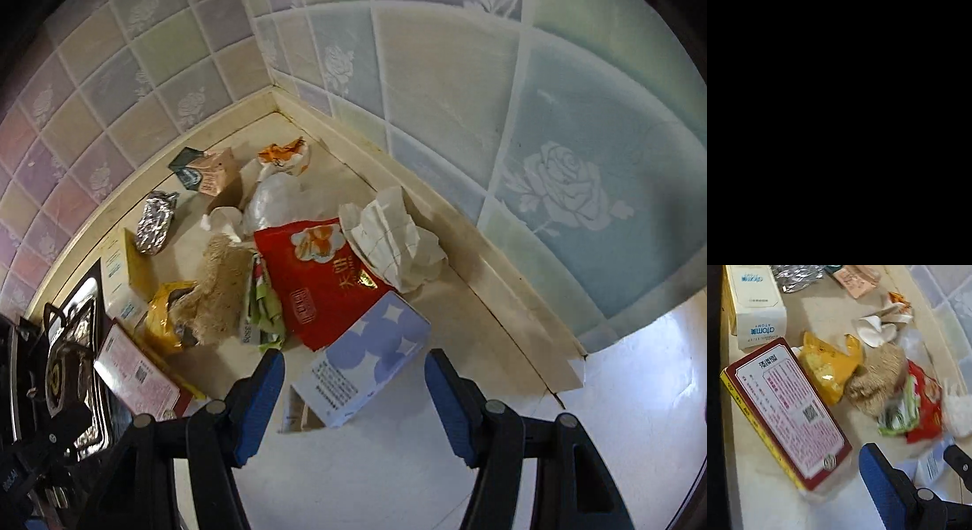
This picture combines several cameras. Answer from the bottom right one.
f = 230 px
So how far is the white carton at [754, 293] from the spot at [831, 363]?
10.5 cm
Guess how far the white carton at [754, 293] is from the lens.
20.0 cm
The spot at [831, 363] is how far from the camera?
22.9 cm
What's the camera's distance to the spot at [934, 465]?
27.8 cm
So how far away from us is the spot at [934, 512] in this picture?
7.4 cm
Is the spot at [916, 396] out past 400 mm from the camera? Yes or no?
No
